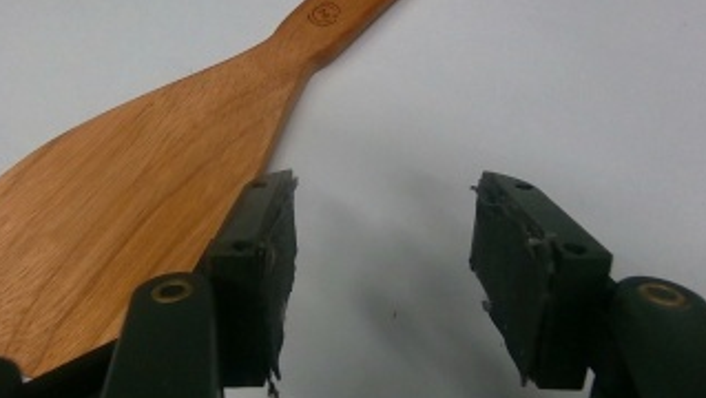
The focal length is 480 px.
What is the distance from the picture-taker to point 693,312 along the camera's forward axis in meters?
0.07

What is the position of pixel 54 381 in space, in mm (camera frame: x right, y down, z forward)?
(-40, 24, 63)

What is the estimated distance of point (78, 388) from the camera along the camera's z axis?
6.4 centimetres

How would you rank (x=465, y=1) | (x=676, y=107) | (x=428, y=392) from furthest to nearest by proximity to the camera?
(x=465, y=1) > (x=676, y=107) > (x=428, y=392)

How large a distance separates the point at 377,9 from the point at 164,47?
0.08 m

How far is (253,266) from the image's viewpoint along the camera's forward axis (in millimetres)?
73

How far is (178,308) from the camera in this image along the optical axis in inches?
2.61

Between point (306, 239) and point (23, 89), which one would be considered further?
point (23, 89)

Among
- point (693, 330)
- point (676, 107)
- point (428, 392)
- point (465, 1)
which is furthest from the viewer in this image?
point (465, 1)

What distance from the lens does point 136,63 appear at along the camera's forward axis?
176 mm

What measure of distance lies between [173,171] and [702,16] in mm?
193

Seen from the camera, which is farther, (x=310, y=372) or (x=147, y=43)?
(x=147, y=43)

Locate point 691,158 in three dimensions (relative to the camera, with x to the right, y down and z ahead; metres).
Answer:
(0.106, -0.013, 0.153)

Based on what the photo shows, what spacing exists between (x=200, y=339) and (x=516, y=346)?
2.11 inches

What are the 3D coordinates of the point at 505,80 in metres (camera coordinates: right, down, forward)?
(0.053, -0.041, 0.167)

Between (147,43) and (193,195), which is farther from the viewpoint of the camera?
(147,43)

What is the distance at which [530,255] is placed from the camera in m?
0.08

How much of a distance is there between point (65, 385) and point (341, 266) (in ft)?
0.28

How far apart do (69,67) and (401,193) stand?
134 mm

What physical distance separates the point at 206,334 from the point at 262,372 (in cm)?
1.9

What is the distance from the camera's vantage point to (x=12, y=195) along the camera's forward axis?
151mm

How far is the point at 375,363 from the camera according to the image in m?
0.13

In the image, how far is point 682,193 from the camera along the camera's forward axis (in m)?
0.15
